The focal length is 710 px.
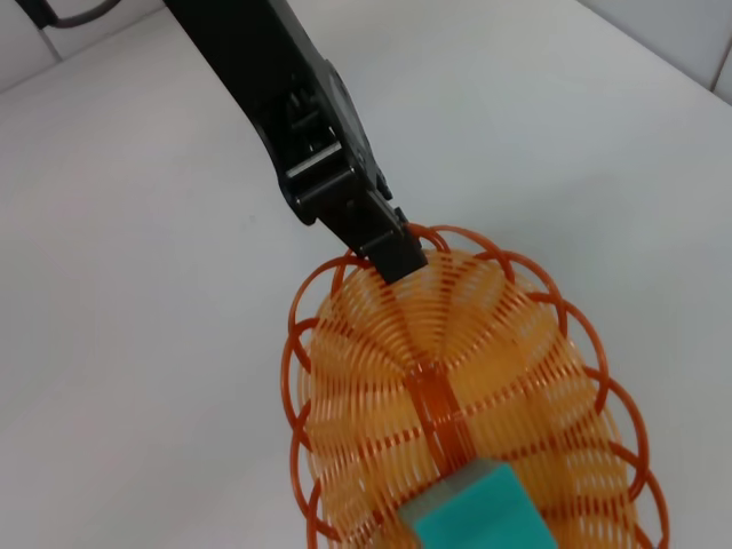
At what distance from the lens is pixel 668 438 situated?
1.242 feet

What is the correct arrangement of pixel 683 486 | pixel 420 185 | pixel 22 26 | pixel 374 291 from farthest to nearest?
pixel 22 26 → pixel 420 185 → pixel 683 486 → pixel 374 291

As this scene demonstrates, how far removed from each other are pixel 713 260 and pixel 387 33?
0.858ft

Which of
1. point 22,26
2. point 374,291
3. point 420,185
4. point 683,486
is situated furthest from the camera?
point 22,26

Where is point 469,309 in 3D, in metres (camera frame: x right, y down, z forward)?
(0.044, 0.015, 0.258)

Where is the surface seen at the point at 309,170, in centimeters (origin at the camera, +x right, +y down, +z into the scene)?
(-1.0, -2.6, 19.2)

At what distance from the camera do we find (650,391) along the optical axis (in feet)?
1.27

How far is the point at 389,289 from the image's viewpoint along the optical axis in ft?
0.84

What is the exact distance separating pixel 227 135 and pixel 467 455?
310 millimetres

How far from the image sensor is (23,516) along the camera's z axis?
399 millimetres

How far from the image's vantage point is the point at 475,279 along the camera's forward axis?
254mm

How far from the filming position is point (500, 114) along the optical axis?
471 mm

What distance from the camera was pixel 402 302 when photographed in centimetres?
25.8

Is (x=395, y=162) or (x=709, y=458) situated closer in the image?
(x=709, y=458)

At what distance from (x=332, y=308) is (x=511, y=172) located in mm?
235

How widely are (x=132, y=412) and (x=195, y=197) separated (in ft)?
0.47

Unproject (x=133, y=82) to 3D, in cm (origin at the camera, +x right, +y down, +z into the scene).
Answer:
(-15.4, -13.3, 51.3)

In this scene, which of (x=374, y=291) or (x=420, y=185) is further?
(x=420, y=185)

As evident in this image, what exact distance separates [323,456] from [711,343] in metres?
0.25

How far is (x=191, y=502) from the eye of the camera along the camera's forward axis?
1.291ft

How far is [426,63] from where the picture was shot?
0.49m

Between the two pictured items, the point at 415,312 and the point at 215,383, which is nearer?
the point at 415,312

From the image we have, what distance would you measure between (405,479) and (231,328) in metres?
0.20
